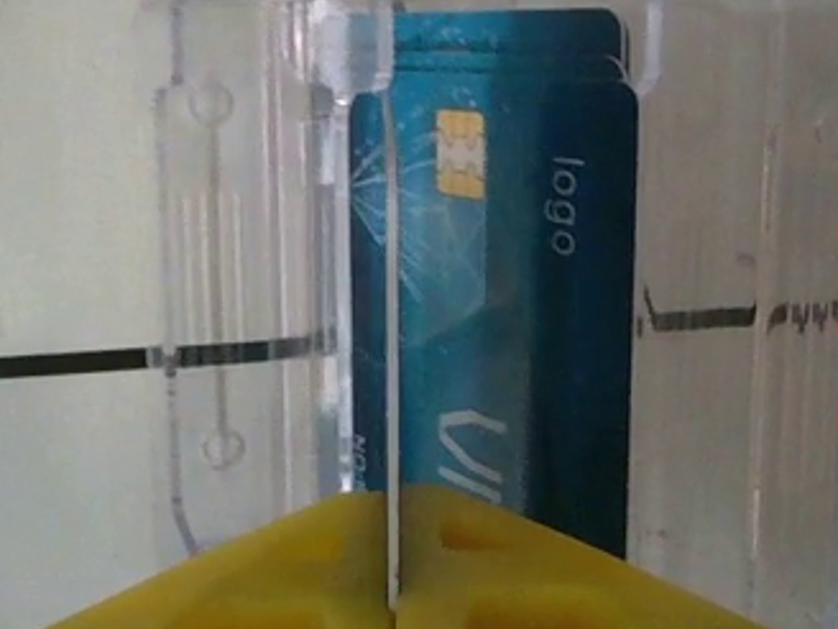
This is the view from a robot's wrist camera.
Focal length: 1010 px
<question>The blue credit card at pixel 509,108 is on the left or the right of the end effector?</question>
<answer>right</answer>
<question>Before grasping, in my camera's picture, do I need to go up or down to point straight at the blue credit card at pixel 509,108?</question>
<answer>up</answer>
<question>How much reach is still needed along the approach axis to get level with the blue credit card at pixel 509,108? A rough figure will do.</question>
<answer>4 centimetres</answer>
